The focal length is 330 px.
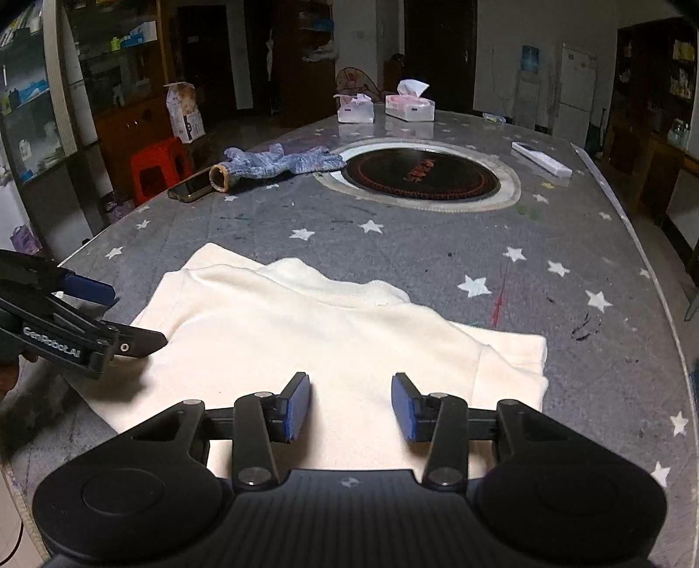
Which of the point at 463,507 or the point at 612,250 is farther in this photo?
the point at 612,250

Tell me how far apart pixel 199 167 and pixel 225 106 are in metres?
2.77

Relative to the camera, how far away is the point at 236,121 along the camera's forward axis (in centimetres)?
400.6

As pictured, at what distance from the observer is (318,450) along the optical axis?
0.14m

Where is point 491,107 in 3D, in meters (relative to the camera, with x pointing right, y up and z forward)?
(2.075, 2.834, 3.778)

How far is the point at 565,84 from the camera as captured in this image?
2.71 m

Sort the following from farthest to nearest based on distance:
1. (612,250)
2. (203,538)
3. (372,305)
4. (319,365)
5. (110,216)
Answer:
(110,216) > (612,250) > (372,305) > (319,365) > (203,538)

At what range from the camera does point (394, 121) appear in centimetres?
71.2

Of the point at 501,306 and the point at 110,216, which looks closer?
the point at 501,306

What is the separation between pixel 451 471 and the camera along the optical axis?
57mm

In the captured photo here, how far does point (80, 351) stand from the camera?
0.12 metres

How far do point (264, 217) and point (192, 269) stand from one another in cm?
13.0

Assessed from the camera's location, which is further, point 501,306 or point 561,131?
point 561,131

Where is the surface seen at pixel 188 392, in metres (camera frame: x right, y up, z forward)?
(-0.089, -0.050, 0.159)

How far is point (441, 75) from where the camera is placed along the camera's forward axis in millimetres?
3721

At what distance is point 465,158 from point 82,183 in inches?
77.41

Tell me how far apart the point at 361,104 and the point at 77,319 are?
0.75 m

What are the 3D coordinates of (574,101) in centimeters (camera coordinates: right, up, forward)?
(289.9, 258.5, 279.8)

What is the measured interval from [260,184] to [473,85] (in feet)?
15.70

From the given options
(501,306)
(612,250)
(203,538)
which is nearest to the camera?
(203,538)

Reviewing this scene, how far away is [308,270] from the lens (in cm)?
24.1

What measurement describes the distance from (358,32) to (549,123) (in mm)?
2838

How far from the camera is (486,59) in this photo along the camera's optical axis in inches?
130.62
